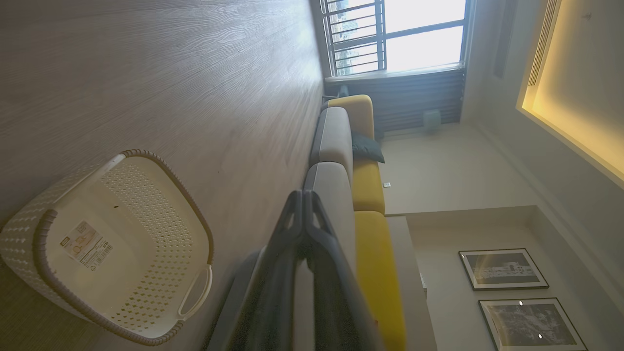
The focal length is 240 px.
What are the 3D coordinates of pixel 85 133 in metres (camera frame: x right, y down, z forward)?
(-0.421, -0.065, 0.433)

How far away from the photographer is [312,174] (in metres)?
1.88

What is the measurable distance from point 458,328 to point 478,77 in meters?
3.51

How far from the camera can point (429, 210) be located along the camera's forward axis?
99.72 inches

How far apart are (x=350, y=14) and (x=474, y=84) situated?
2.23m

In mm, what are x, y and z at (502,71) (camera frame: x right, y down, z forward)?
(2766, -1380, 3289)

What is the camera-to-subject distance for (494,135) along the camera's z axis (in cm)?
356.3

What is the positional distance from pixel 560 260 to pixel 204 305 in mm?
3175

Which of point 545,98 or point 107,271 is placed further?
point 545,98

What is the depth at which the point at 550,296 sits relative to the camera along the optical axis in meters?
2.04

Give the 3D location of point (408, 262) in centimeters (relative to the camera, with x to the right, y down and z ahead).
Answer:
(90.5, 85.7, 214.9)

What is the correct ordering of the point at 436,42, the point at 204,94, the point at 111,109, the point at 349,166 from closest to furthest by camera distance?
the point at 111,109
the point at 204,94
the point at 349,166
the point at 436,42

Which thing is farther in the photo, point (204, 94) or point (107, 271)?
point (204, 94)

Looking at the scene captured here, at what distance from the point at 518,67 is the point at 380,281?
132.26 inches

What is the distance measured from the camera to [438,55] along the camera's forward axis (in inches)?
154.98

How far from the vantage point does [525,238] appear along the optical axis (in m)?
2.50

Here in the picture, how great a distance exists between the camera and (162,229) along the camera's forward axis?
517mm

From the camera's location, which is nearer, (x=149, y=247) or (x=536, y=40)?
(x=149, y=247)

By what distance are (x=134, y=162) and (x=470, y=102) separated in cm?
462.8

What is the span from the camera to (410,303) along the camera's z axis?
6.131ft

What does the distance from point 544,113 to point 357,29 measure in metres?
2.77

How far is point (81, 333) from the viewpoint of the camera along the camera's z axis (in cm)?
38.4

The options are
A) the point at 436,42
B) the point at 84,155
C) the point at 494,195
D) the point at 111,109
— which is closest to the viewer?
the point at 84,155
